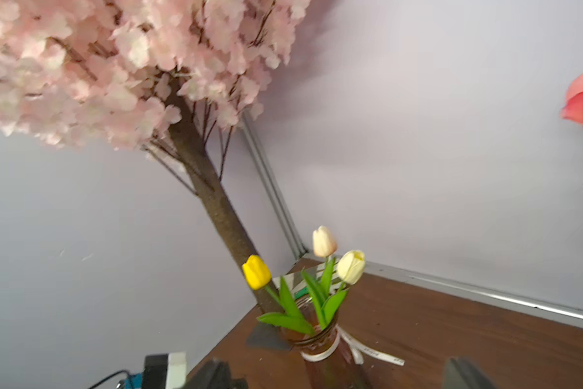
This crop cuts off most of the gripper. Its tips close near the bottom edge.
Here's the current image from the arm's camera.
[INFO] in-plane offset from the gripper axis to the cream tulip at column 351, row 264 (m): right: 0.039 / down: 0.192
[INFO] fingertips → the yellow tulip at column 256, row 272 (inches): 16.2
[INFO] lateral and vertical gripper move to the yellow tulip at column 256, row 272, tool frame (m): left: 0.098 / down: 0.233
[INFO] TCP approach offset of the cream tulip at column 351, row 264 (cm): 29.2
